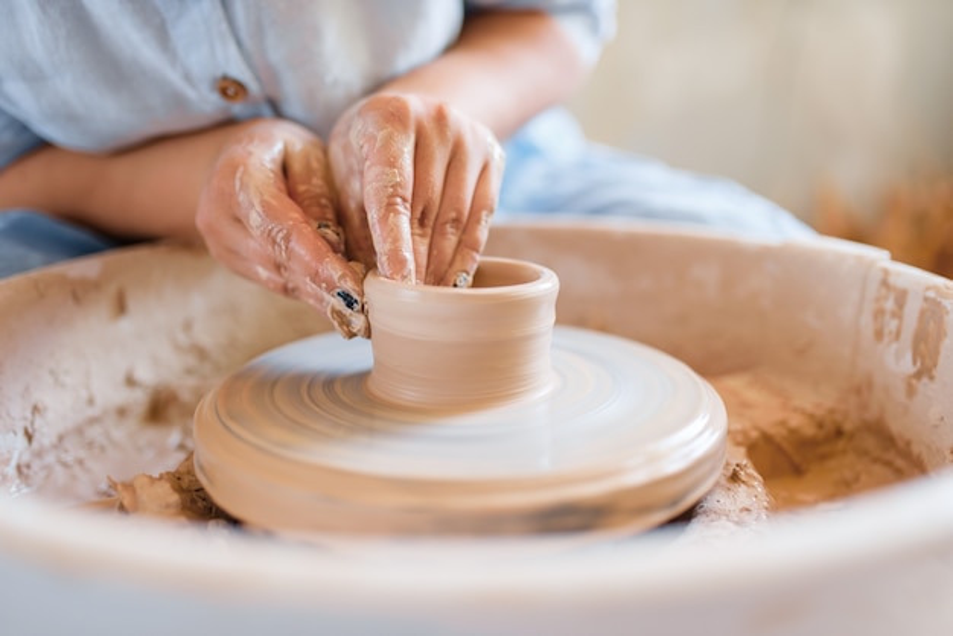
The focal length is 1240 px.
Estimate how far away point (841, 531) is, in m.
0.43
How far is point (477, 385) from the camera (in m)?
0.62
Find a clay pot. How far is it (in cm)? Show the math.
Pixel: (463, 337)
Endpoints: (373, 355), (554, 318)
Size in pixels = sqrt((554 - 373)**2 + (355 - 318)**2) = 185 px
Actual size ~ 9.2 cm
Distance = focal length * actual size / size in pixels = 1240 * 9.2 / 185 = 61.7 cm
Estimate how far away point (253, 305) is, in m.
0.84
